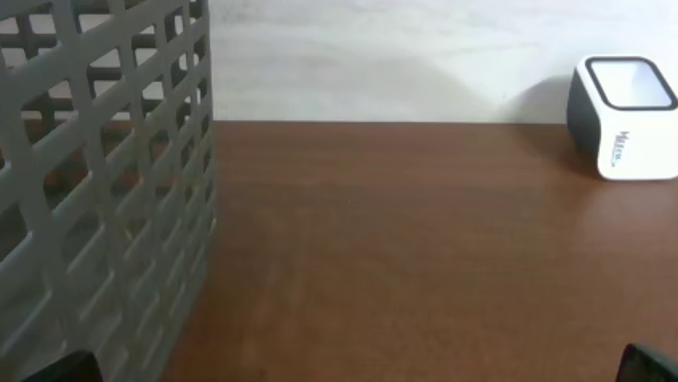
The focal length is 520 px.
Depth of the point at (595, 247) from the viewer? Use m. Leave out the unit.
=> 0.406
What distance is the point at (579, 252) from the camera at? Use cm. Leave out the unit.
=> 40.1
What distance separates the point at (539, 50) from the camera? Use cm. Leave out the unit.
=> 57.9
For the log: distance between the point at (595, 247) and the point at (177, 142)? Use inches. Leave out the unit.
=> 12.8
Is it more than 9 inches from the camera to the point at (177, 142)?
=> yes
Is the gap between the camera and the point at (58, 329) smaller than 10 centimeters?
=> no
